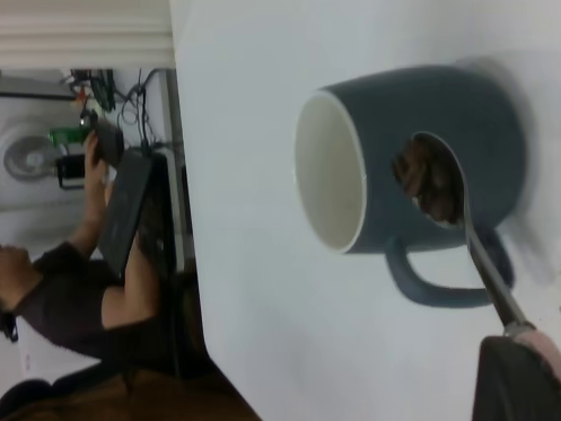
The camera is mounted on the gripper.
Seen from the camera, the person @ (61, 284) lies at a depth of 2047 millimetres.
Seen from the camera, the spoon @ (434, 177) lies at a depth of 196 millimetres.
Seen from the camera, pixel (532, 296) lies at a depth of 334 millimetres.
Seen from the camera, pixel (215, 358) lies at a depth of 931 millimetres.
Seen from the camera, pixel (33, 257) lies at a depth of 2384 millimetres.
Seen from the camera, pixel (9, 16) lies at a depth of 841 millimetres.
